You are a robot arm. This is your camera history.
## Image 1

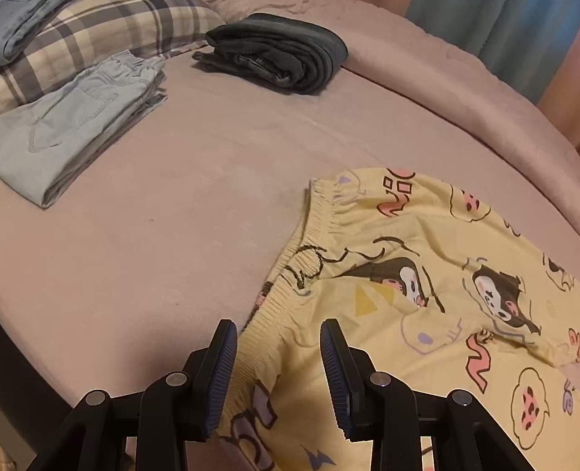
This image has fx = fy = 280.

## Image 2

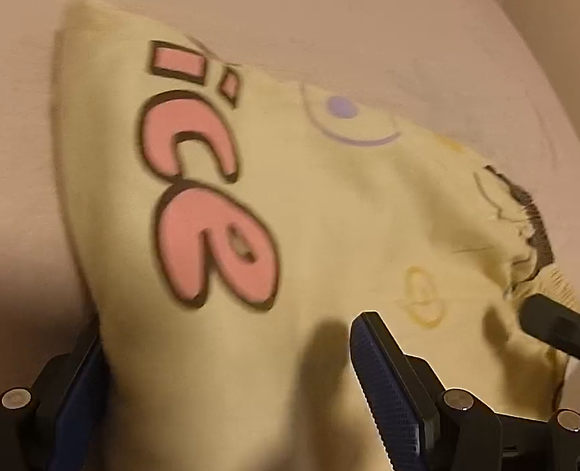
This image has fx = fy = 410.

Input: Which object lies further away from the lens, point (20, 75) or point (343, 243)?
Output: point (343, 243)
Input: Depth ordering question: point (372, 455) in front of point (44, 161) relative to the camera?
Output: no
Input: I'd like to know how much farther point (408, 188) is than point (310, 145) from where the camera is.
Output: ~2.3cm
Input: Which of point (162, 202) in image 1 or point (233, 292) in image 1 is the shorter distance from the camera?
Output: point (233, 292) in image 1
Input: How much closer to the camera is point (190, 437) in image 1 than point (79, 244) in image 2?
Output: 4.0cm
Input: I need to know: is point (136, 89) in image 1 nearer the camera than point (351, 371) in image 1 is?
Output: no
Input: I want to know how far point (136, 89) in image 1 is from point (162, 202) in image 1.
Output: ~16.4cm
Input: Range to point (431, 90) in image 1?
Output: ~46.4cm
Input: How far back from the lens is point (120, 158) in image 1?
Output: ~24.4cm
